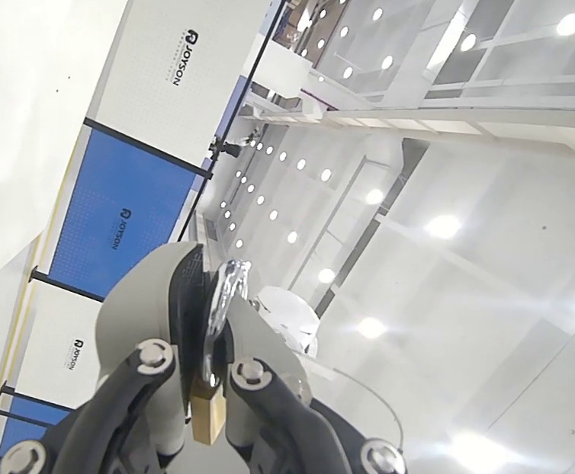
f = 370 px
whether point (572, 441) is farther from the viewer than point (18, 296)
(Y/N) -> Y
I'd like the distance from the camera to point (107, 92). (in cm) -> 276
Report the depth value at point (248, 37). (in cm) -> 286
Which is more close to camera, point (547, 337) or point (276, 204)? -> point (547, 337)
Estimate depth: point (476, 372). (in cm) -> 729
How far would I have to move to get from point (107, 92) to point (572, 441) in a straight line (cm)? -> 783
